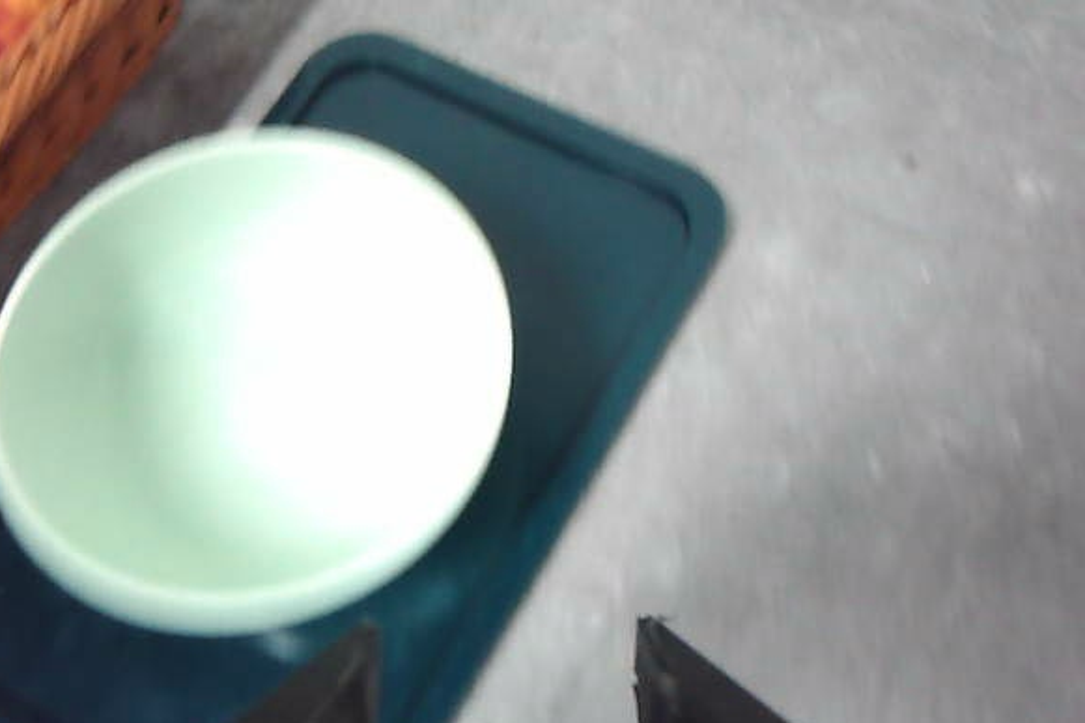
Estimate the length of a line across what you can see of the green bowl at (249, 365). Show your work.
Real size ≈ 13.4 cm
Edges: (245, 133), (245, 630)
Size in pixels = 630 − 133 = 497 px
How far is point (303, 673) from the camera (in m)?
0.11
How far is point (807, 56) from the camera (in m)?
0.30
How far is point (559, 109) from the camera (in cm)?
29.4
